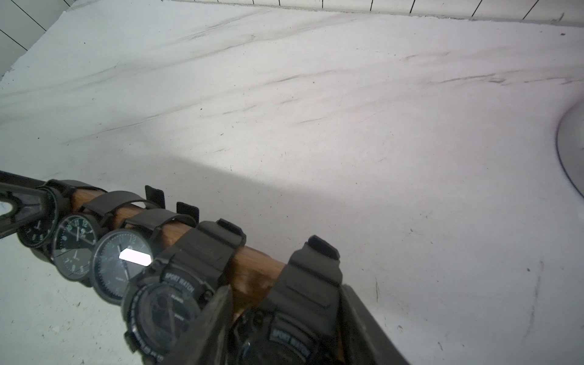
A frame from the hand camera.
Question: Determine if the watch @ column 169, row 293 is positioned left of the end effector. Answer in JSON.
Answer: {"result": true}

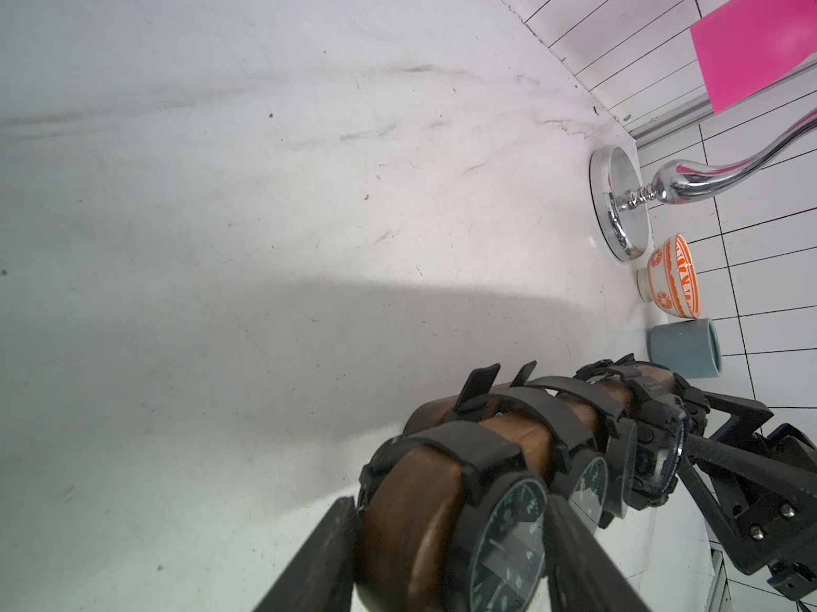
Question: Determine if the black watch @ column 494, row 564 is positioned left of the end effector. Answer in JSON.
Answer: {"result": false}

